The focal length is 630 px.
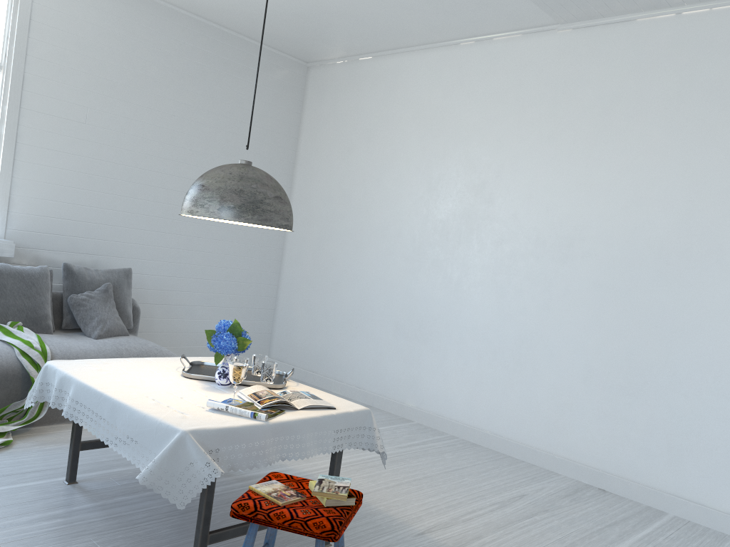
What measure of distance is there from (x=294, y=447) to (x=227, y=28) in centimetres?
520

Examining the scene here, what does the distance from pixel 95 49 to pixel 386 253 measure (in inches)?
131

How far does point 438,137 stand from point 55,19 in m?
3.56

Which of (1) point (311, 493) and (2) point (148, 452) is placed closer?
(1) point (311, 493)

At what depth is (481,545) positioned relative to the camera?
354cm

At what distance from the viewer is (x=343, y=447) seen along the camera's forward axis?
3227mm

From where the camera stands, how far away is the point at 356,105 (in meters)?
6.93

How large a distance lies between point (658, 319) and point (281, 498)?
3433mm

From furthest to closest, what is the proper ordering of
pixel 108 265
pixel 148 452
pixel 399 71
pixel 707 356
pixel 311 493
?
1. pixel 399 71
2. pixel 108 265
3. pixel 707 356
4. pixel 148 452
5. pixel 311 493

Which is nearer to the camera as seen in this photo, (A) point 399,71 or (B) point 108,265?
(B) point 108,265

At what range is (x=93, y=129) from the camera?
5.82 m

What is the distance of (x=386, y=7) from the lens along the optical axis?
18.0 feet

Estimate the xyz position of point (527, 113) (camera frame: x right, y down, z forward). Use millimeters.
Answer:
(1419, -1494, 5506)

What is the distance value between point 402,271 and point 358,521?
3133 mm

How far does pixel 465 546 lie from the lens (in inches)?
138

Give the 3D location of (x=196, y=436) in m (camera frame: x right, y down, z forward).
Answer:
(-0.69, 0.62, 2.57)

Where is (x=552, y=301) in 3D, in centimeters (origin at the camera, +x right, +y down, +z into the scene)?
(156, 14, 524)

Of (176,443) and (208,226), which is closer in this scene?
(176,443)

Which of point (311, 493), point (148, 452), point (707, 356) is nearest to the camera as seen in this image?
point (311, 493)

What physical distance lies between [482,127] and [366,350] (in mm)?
2510

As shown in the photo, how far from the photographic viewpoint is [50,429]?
4420 mm

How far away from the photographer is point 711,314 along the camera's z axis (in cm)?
443

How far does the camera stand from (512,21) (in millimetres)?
5398
